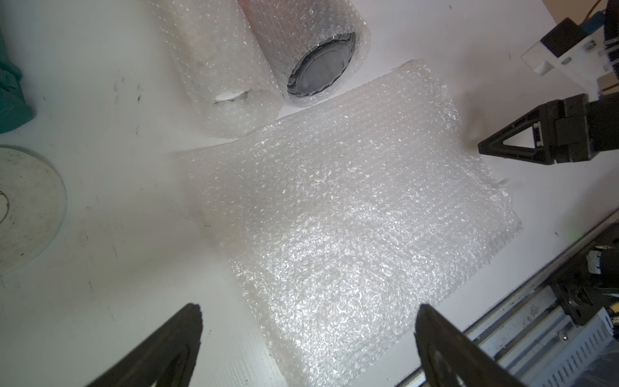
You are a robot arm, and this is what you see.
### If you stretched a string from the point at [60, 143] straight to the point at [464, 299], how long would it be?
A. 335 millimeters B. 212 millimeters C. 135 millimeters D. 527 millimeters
D

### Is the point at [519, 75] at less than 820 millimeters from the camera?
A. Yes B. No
A

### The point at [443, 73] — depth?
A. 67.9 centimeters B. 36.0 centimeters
B

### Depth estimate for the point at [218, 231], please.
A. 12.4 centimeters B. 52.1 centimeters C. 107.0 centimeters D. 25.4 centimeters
D

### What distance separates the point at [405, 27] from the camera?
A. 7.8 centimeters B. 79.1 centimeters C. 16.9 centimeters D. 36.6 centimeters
D

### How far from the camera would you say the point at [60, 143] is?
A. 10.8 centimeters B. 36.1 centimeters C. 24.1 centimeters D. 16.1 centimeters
C

